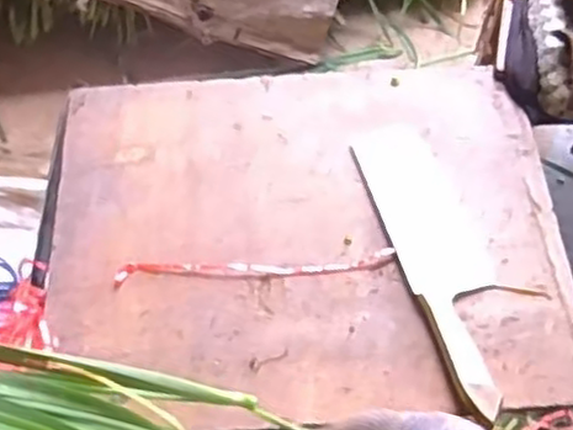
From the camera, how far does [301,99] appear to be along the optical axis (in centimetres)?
77.3

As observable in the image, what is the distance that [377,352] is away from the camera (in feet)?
2.09

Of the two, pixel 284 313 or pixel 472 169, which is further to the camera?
pixel 472 169

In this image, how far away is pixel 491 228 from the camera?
693mm

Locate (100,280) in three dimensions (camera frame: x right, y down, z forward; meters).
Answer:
(-0.158, 0.056, 0.682)

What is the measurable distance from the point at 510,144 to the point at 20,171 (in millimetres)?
625

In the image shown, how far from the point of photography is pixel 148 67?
3.654 feet

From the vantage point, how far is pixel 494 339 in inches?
25.15

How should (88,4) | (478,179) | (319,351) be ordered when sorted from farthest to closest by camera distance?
1. (88,4)
2. (478,179)
3. (319,351)

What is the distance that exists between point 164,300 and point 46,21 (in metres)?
0.58

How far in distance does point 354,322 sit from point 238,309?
0.317 feet

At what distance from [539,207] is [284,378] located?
27.6 cm

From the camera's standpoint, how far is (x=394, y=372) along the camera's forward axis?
2.063 ft

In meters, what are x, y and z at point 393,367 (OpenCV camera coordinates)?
(0.086, 0.122, 0.630)

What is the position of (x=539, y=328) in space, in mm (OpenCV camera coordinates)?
(207, 93, 642)

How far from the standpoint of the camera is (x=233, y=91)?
77.8 centimetres

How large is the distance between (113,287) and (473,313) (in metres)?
0.30

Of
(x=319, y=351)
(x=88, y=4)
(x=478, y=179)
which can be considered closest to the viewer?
(x=319, y=351)

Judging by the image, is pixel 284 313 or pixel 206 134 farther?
pixel 206 134

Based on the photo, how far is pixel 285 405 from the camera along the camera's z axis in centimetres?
61.7

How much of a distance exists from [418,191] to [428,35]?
515 mm

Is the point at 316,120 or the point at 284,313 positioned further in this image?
the point at 316,120

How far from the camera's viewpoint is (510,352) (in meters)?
0.64
